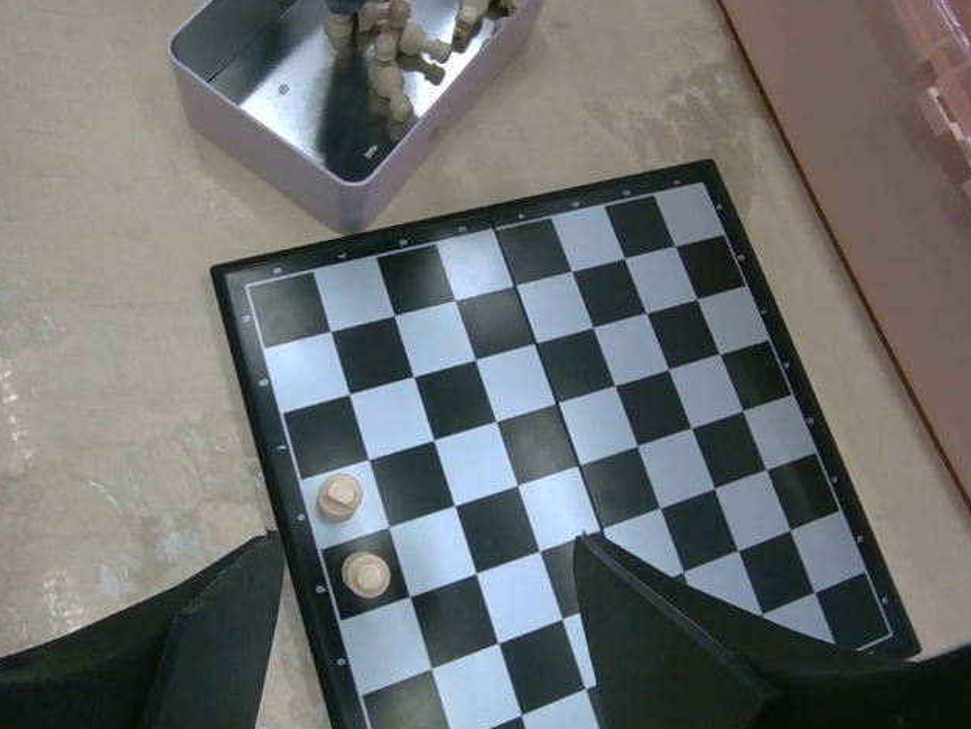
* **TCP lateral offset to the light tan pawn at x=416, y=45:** left by 0.7 cm
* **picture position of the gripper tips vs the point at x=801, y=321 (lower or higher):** lower
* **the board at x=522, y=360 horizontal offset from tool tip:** right by 4.5 cm
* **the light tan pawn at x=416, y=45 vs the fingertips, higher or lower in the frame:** higher
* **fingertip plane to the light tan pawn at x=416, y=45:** 31.4 cm
